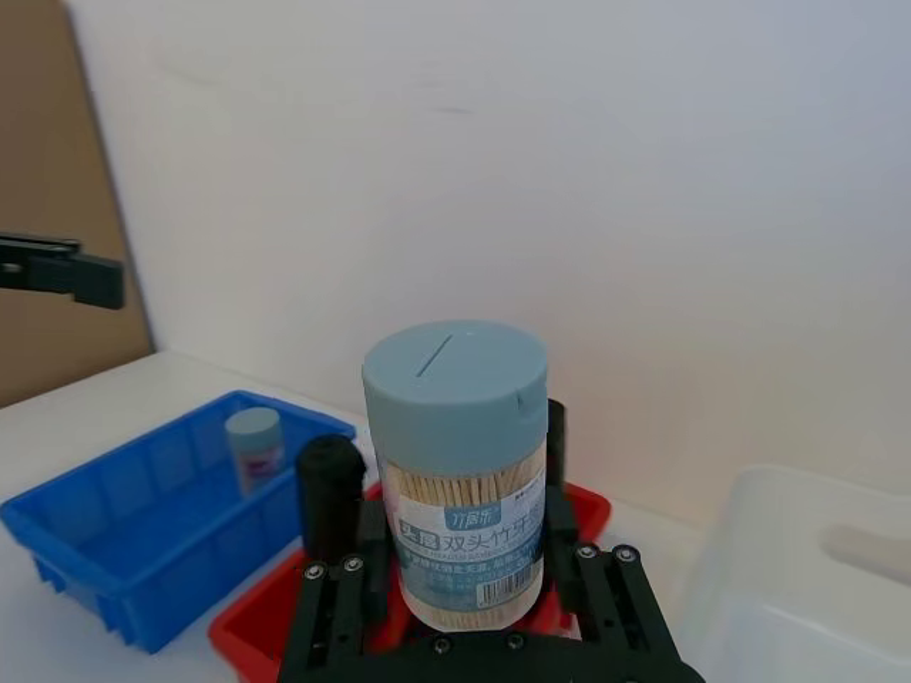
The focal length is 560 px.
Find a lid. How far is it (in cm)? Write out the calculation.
Position in the image: (457, 387)
Edges: (367, 401), (546, 396)
Span in the image = √((546 - 367)² + (401 - 396)²) = 179 px
True span ≈ 4.2 cm
Distance = focal length × true span / span in the image = 560 × 4.2 / 179 = 13.1 cm
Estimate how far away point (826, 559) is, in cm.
37.9
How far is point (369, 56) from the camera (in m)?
0.521
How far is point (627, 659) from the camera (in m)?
0.108
